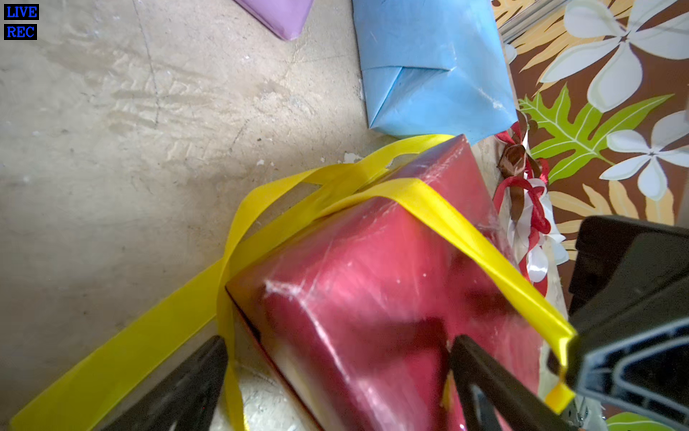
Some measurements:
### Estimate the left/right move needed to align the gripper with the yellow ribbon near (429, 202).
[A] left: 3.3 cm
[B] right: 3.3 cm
[B] right: 3.3 cm

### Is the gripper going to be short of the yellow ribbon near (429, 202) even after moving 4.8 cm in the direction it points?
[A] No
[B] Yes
[A] No

